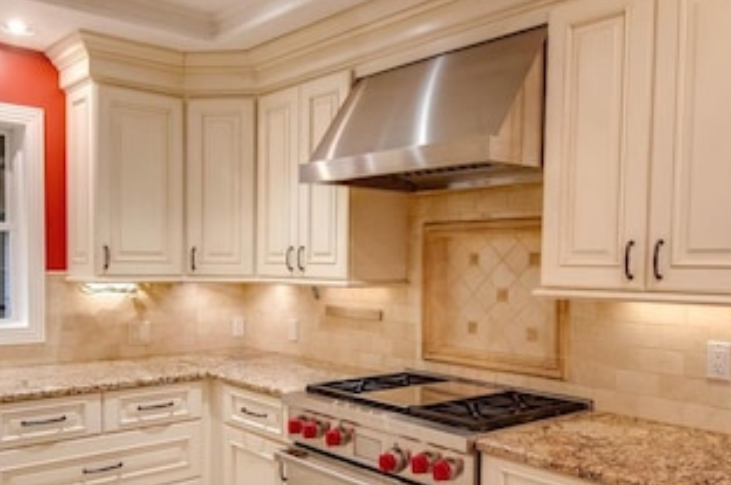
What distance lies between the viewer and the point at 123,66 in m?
3.64

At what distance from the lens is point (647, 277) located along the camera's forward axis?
7.75ft

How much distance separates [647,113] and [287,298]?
2.30 m

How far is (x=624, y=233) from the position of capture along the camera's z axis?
243 centimetres

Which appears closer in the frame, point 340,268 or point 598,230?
point 598,230

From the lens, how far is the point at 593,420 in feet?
8.65

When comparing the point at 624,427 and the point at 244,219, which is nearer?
the point at 624,427

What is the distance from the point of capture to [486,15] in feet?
9.46

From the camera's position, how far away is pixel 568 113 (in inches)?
102

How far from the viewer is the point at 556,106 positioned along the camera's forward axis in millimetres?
2623

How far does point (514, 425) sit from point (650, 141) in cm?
99

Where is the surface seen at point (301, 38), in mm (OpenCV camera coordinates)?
(-311, -933, 3549)

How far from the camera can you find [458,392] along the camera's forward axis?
3.10 m

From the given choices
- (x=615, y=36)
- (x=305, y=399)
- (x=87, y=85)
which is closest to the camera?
(x=615, y=36)

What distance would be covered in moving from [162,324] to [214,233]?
64 centimetres

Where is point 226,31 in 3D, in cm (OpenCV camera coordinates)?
(-66, -98, 356)

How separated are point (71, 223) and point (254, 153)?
1.01 metres

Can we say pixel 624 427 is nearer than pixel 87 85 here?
Yes

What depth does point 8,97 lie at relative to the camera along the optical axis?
3.59 meters

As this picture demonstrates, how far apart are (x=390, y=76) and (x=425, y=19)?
0.26 meters

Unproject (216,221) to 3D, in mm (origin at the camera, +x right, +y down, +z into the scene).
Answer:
(-790, -105, 3894)

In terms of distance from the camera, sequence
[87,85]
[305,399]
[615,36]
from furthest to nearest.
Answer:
[87,85]
[305,399]
[615,36]

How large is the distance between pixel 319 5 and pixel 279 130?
0.71 metres
